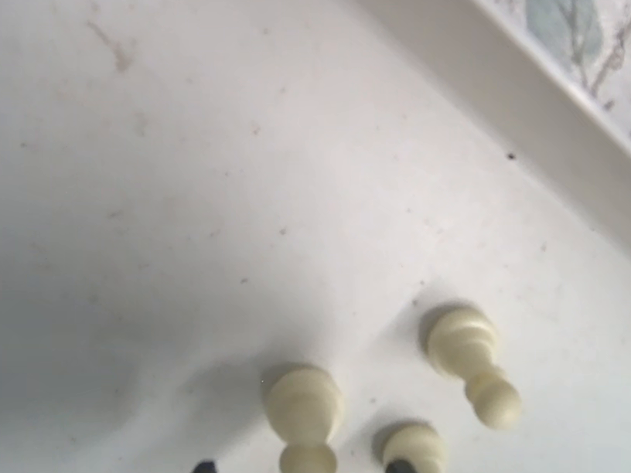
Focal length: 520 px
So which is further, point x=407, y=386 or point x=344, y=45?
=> point x=407, y=386
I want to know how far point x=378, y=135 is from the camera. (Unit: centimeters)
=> 10.0 centimetres
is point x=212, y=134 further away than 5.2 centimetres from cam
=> yes
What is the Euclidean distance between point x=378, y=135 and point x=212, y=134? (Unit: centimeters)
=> 3.2 centimetres
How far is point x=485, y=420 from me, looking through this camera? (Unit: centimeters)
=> 10.2 centimetres
